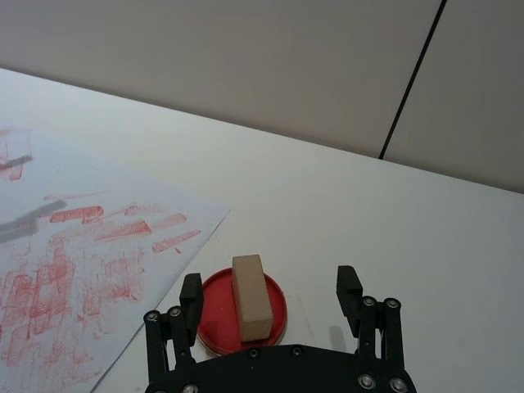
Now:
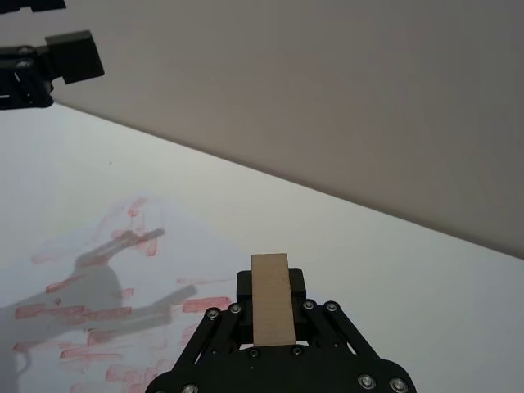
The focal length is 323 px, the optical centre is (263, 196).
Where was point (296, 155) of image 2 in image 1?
[175, 82]
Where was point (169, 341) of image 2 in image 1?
[33, 247]
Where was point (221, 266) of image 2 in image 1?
[94, 182]
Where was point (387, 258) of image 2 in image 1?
[258, 164]
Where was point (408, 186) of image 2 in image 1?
[277, 102]
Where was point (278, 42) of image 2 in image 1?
out of view
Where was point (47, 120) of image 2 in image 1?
out of view
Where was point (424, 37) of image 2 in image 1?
out of view
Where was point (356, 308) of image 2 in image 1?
[225, 203]
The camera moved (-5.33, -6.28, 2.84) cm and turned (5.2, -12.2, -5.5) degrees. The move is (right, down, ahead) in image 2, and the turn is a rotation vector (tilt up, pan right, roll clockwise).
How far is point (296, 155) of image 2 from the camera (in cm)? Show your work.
In image 1: (175, 82)
Lens distortion: small
Without the rotation = (175, 82) rotated by (-5.2, 12.2, 5.5) degrees = (256, 113)
Disparity in y = 113 - 155 = -42 px
Pixels from centre = 113 - 196 = -83 px
Depth = (focal length * move down - pixels from centre * move ahead) / disparity = (323 * (-6.28) - (-83) * 2.84) / (-42) = (-2028.44 - (-235.72)) / (-42) = -1792.72 / (-42) = 42.7 cm
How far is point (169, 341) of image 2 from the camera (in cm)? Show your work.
In image 1: (33, 247)
Lens distortion: small
Without the rotation = (33, 247) rotated by (-5.2, 12.2, 5.5) degrees = (117, 253)
Disparity in y = 253 - 341 = -88 px
Pixels from centre = 253 - 196 = 57 px
Depth = (focal length * move down - pixels from centre * move ahead) / disparity = (323 * (-6.28) - 57 * 2.84) / (-88) = (-2028.44 - 161.88) / (-88) = -2190.32 / (-88) = 24.9 cm
